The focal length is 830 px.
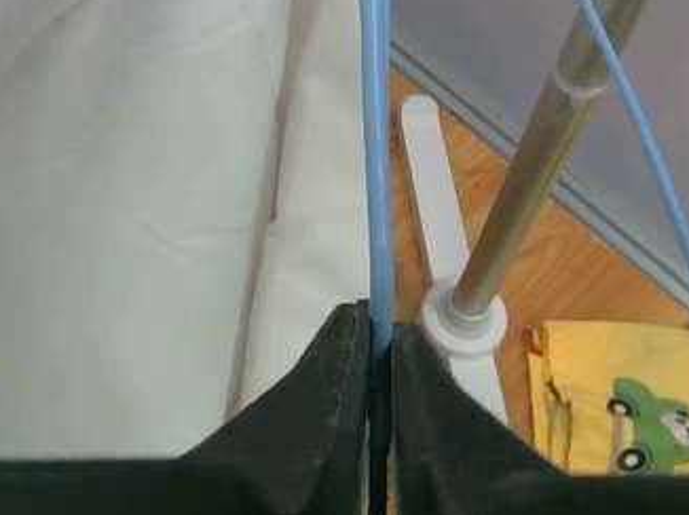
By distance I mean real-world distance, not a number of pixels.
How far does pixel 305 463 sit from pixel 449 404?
2.4cm

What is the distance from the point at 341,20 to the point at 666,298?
36.1 centimetres

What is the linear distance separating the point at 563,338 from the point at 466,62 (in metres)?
0.266

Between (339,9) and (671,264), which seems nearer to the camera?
(339,9)

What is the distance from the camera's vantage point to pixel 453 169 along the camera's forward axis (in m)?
0.622

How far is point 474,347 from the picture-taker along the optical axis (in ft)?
1.705

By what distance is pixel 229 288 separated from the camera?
0.998ft

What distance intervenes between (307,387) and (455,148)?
0.545 meters

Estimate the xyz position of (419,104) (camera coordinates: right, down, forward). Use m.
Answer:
(0.057, -0.116, 0.622)

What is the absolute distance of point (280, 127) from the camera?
329 millimetres

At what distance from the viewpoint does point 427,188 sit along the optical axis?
58.8cm

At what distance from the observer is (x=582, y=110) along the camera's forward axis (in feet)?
1.097

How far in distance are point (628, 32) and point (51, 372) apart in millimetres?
232

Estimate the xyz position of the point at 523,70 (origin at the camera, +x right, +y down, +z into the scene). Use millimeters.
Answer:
(141, -148, 642)

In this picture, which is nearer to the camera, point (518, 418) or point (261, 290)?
point (261, 290)

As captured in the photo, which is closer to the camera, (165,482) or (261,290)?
(165,482)

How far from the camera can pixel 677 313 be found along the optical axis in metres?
0.571

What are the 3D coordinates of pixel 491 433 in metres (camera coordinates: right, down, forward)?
(0.016, 0.019, 0.090)

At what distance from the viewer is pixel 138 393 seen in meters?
0.274

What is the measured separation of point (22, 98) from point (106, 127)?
0.040m

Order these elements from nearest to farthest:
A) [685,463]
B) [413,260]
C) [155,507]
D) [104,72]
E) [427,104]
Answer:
[155,507] < [104,72] < [685,463] < [413,260] < [427,104]

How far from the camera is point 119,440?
0.881ft

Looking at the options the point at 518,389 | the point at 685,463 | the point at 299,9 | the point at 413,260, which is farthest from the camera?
the point at 413,260
